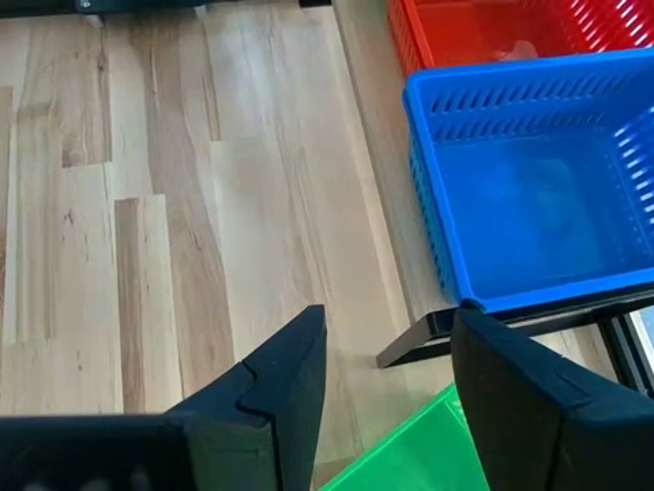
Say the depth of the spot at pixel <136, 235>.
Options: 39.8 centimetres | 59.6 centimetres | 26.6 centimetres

39.8 centimetres

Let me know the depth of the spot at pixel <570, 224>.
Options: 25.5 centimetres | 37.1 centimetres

37.1 centimetres

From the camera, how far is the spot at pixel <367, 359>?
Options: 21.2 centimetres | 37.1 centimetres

37.1 centimetres

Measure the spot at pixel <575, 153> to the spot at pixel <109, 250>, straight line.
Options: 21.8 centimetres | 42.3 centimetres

42.3 centimetres

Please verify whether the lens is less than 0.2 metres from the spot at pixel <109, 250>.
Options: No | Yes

No

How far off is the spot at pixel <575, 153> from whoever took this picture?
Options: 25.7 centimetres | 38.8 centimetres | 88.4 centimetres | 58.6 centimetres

38.8 centimetres

